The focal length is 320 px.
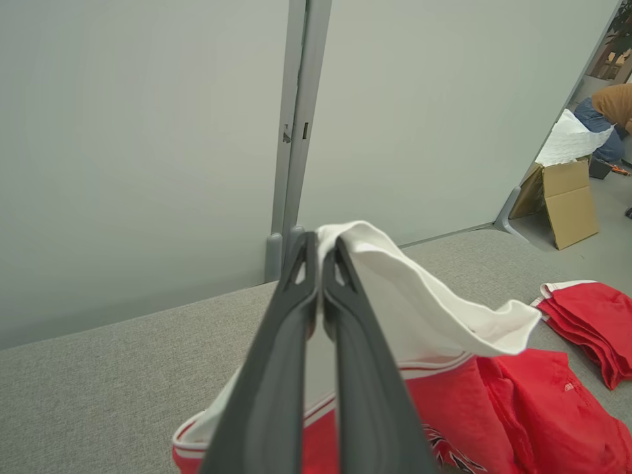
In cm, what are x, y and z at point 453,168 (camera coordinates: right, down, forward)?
(33.1, -16.7, 78.3)

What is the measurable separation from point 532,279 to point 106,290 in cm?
67.3

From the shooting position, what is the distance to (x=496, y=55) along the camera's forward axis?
24.86 inches

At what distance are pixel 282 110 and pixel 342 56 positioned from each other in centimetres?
12.4

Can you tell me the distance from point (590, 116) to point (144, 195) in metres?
2.25

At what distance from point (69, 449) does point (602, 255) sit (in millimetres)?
1452

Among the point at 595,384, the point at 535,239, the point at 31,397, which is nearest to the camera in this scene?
the point at 31,397

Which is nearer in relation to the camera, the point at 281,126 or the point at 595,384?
the point at 595,384

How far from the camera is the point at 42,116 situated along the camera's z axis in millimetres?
345

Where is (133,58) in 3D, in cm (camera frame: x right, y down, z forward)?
(-21.2, -20.7, 35.7)

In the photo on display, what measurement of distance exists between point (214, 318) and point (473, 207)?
0.84 meters

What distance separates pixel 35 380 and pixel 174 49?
375 mm

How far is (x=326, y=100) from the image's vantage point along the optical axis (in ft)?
1.70

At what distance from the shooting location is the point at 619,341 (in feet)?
1.17

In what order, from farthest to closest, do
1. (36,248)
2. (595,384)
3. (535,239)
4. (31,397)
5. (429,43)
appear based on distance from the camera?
(535,239) → (429,43) → (36,248) → (595,384) → (31,397)

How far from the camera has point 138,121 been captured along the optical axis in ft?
1.31

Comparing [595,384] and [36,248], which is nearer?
[595,384]

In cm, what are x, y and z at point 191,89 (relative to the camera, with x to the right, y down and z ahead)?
(-16.4, -19.3, 40.9)

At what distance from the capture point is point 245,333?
0.34 metres

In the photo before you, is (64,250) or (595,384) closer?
(595,384)

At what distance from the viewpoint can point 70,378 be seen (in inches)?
10.80

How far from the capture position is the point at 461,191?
863mm

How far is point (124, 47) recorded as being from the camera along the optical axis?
34.6 centimetres
